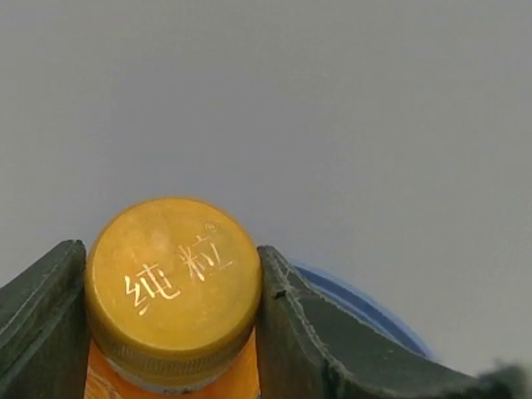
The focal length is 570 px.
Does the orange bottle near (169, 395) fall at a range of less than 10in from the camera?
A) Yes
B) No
A) Yes
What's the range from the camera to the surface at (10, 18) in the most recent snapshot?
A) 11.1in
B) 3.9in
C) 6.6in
A) 11.1in
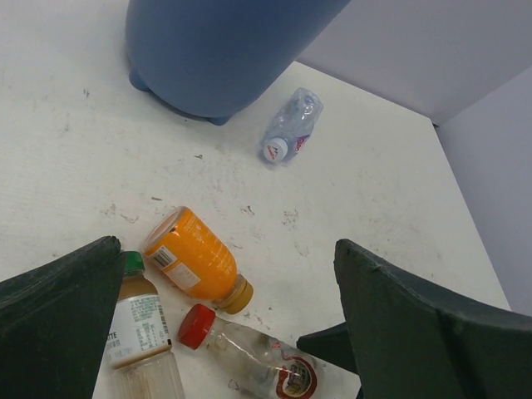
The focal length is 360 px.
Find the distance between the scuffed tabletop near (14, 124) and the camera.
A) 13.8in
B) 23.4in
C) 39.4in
A) 13.8in
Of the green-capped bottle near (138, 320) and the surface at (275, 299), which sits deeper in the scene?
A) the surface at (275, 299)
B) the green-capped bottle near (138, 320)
A) the surface at (275, 299)
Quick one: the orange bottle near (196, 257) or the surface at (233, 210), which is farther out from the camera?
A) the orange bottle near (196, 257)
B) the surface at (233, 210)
B) the surface at (233, 210)
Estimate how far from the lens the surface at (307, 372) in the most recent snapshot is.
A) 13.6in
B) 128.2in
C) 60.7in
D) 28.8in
A) 13.6in
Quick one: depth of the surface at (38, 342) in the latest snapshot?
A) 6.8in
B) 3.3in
B) 3.3in
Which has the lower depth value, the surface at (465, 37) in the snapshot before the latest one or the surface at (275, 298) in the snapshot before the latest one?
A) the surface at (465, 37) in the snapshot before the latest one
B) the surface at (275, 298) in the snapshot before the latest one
B) the surface at (275, 298) in the snapshot before the latest one
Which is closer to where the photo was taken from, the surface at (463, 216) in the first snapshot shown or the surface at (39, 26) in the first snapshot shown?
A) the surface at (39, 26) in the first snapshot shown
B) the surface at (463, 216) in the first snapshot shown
A) the surface at (39, 26) in the first snapshot shown
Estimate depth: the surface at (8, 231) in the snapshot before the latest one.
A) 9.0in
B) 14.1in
B) 14.1in
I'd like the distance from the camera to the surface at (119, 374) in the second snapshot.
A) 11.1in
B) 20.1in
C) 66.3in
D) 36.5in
A) 11.1in
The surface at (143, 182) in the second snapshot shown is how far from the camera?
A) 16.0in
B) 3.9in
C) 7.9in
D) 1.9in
A) 16.0in
